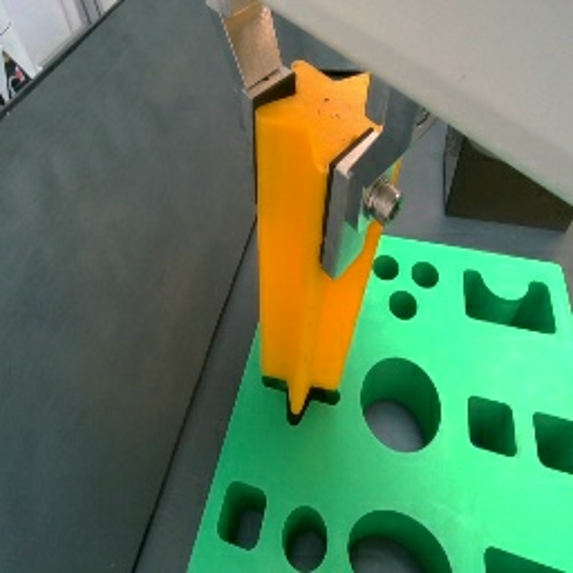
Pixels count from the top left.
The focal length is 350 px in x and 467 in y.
how much farther pixel (160, 258) is than pixel (345, 412) (inches) = 3
proximity winner pixel (160, 415) vs pixel (21, 249) = pixel (21, 249)
pixel (336, 229) depth (inches) = 5
pixel (121, 412)-pixel (374, 484) closer to camera = pixel (374, 484)
pixel (160, 415)–pixel (345, 412) distance (inches) = 6
